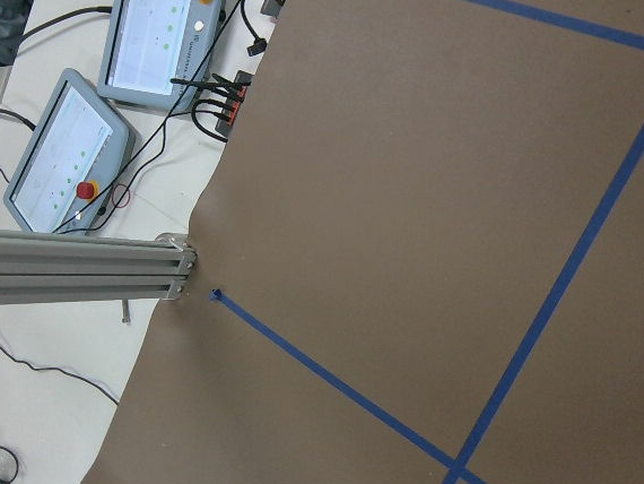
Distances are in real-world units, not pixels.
Input: How distant is the point at (515, 35) from the point at (494, 124)? A rough figure will do.
Output: 3 inches
Input: how far between the point at (75, 454) and the point at (285, 232)
A rough figure will do.
Output: 25 inches
Input: Please estimate how far the point at (522, 61) lies from the point at (590, 286). A rough figure will do.
Output: 8 inches
